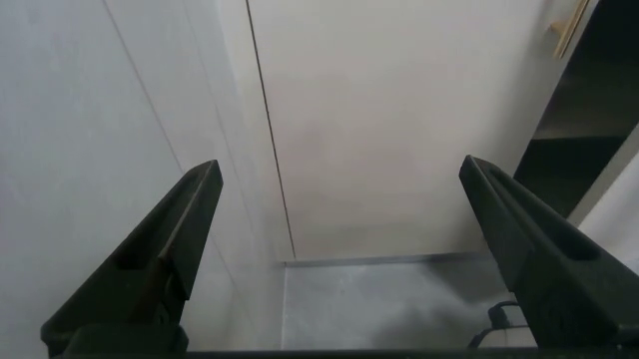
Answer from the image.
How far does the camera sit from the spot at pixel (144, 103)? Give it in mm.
about 288 mm
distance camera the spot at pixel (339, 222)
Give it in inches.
about 30 in
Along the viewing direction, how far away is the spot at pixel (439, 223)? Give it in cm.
about 80 cm
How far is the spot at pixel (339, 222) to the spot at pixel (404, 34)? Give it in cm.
about 43 cm
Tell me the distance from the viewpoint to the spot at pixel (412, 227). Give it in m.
about 0.80 m
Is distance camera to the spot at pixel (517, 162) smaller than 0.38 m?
no
